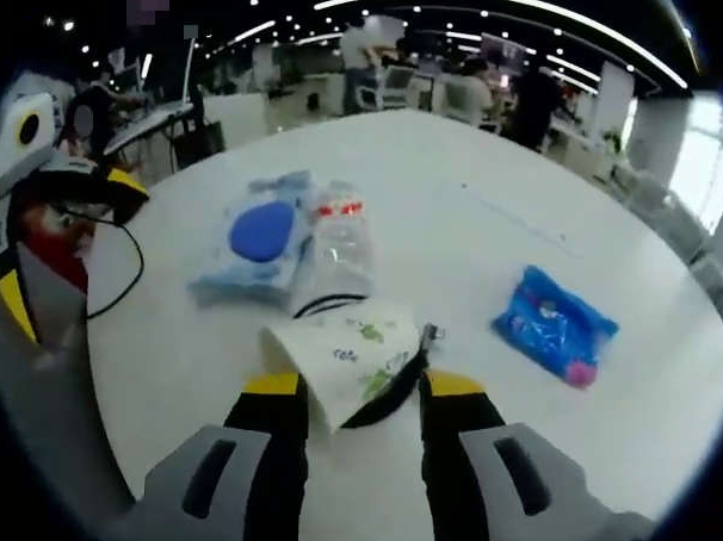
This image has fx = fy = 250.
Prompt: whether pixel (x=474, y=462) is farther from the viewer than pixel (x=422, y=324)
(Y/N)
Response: N

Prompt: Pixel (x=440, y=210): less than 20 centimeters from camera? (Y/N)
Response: N

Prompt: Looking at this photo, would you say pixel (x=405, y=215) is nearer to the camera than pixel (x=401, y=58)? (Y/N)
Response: Y

